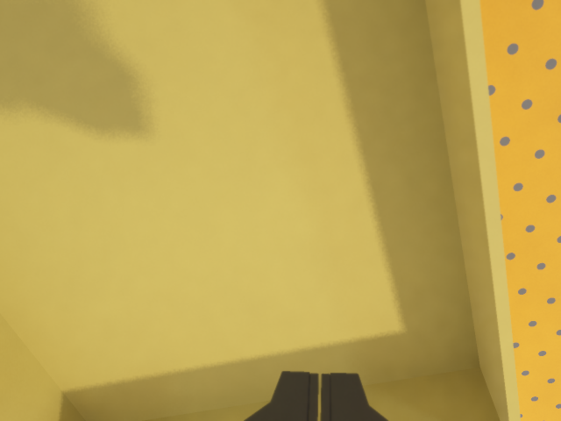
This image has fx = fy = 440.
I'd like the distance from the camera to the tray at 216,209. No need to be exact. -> 19 cm
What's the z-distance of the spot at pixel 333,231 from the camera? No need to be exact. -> 19 cm
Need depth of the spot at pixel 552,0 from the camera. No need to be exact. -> 14 cm
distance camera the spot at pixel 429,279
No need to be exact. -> 19 cm
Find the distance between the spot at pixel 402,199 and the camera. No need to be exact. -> 18 cm
